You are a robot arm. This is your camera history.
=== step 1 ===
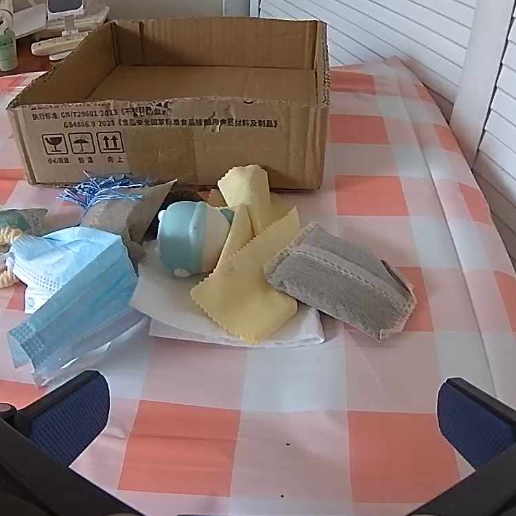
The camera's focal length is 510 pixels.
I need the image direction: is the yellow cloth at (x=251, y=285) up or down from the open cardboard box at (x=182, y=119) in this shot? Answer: Down.
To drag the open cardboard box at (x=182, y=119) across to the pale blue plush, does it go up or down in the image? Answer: Down.
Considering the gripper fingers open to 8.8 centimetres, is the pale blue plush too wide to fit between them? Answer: No.
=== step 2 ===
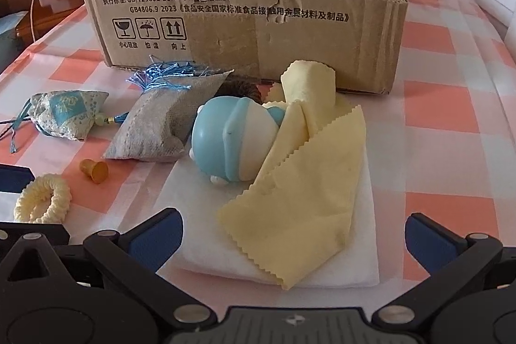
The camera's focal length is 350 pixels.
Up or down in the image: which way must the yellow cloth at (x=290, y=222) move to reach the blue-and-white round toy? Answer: Up.
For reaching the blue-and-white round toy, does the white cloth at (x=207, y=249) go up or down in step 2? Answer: Up.
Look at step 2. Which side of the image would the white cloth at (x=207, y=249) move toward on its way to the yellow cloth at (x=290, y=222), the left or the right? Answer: Right.
